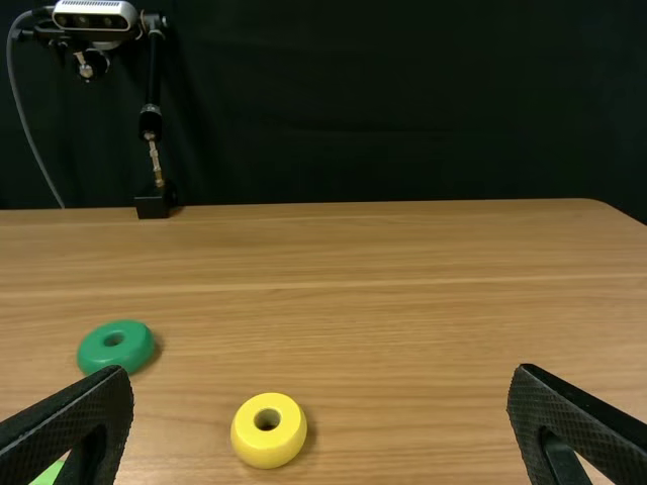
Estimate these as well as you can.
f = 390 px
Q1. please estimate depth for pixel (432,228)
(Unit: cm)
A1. 54.5

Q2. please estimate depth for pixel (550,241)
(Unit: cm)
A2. 50.7

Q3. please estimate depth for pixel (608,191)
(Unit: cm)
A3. 73.2

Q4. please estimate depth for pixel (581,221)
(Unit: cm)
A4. 55.9

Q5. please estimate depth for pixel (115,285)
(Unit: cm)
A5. 43.1

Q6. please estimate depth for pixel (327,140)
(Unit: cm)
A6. 70.3

